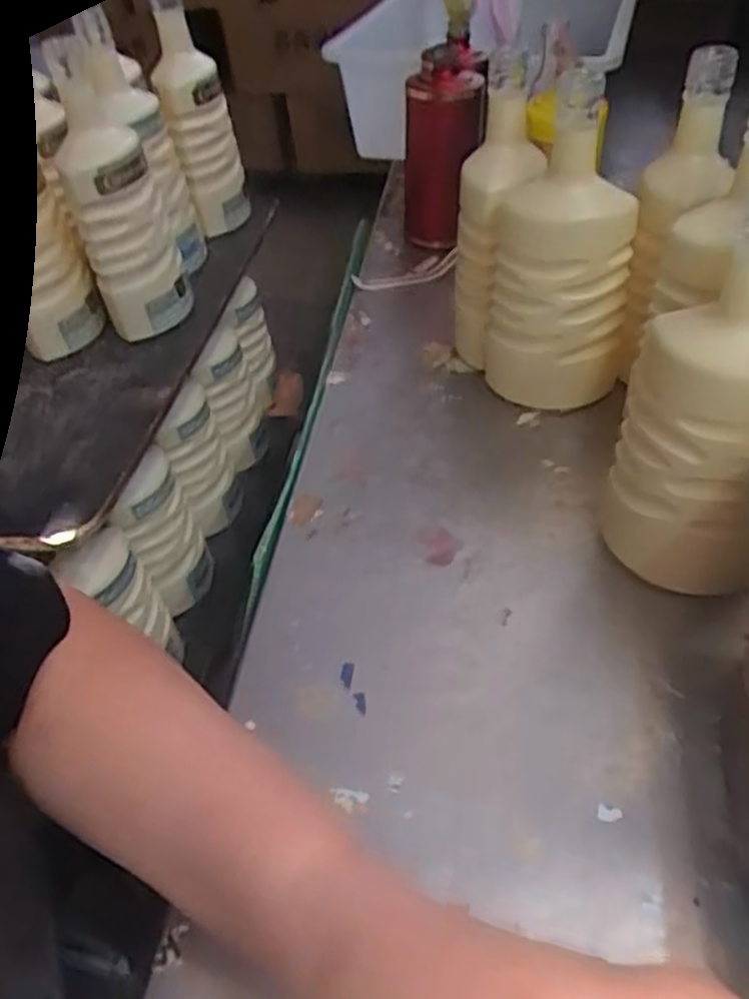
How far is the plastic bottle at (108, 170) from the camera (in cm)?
67.7
